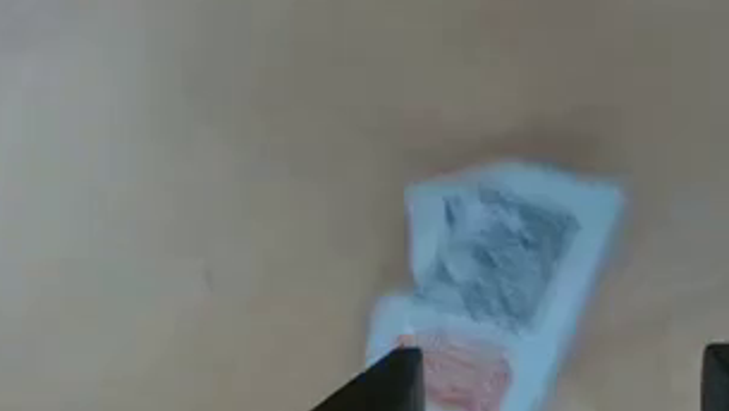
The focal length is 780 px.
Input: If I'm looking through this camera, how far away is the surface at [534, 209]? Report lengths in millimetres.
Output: 116 millimetres
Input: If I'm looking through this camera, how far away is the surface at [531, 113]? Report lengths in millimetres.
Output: 110 millimetres
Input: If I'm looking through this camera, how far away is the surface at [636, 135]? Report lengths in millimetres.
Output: 110 millimetres
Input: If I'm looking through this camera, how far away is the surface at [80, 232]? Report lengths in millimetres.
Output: 128 millimetres
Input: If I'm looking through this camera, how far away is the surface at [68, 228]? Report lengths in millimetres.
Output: 127 millimetres
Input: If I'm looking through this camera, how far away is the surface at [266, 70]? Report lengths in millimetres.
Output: 111 millimetres
